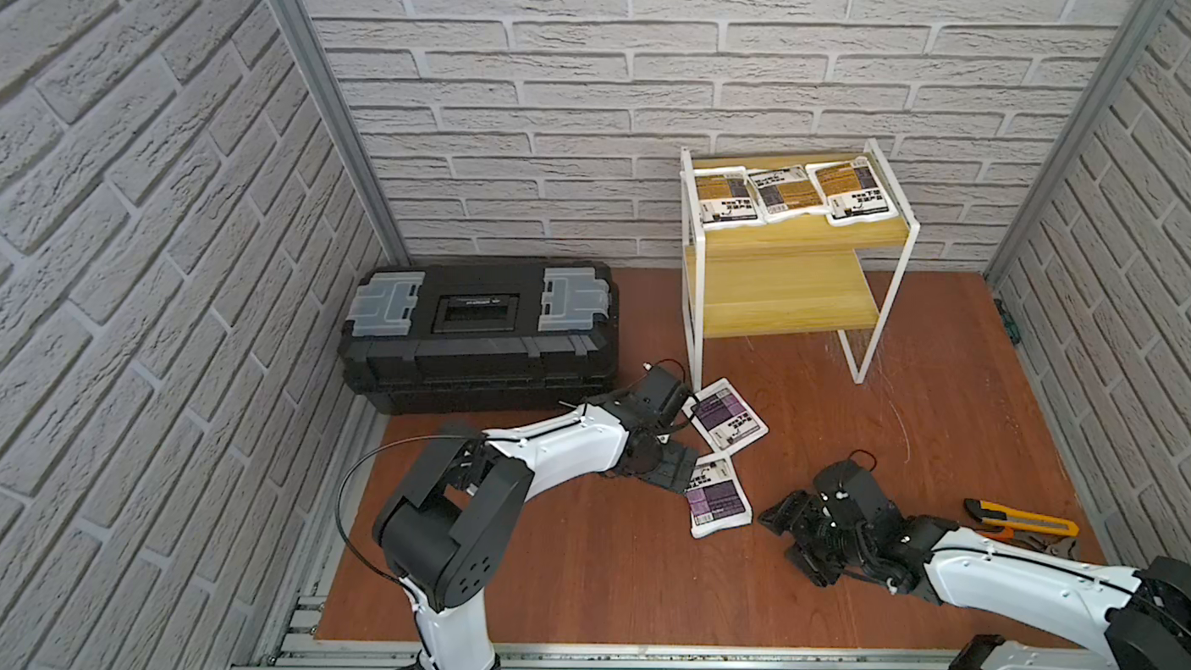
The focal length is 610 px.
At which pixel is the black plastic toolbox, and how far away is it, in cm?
(416, 336), 90.4 cm
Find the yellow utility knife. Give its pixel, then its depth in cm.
(983, 511), 90.7 cm
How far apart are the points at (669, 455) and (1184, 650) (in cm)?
56.3
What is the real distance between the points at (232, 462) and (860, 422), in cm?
90.4
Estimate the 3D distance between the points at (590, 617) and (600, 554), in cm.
8.7
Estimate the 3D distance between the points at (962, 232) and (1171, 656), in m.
0.91
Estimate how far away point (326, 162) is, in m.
0.99
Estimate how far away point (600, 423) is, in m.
0.66
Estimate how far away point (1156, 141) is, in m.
0.85
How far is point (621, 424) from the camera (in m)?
0.67
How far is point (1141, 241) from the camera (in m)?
0.88
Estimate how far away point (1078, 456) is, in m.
1.02
